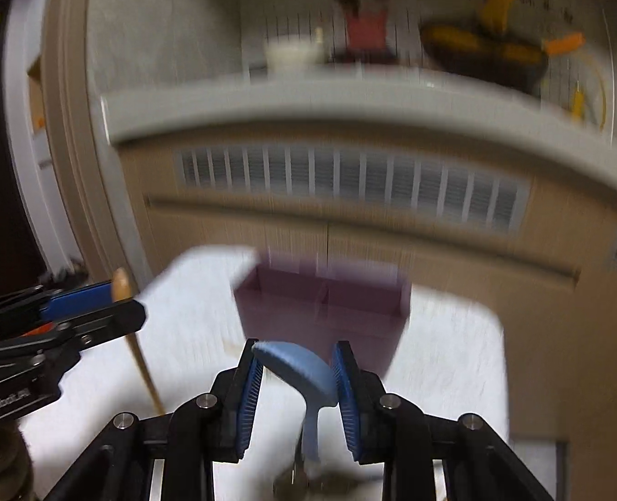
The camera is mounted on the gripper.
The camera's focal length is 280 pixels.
**Let me check the distance from the spot at (195, 471) to the spot at (152, 126). (in mm)**
557

**Let me check the distance from the spot at (110, 251) to the spot at (91, 295). (in mm)**
561

**Let me check the distance from the spot at (440, 375) to the spot at (501, 174). (in mm)**
275

**Compute the depth of the spot at (454, 155) in camera coordinates. (in mm)**
318

**Tell me which of the spot at (501, 174) and the spot at (195, 471) is more distant from the lens.**
spot at (501, 174)

**Does the spot at (110, 251) or the spot at (91, 295) sit farther from the camera?**
spot at (110, 251)

**From this vantage point, how far off is the spot at (152, 126)? (in mm)**
439

**Looking at this photo, what's the depth of the spot at (440, 375)? (in mm)**
301

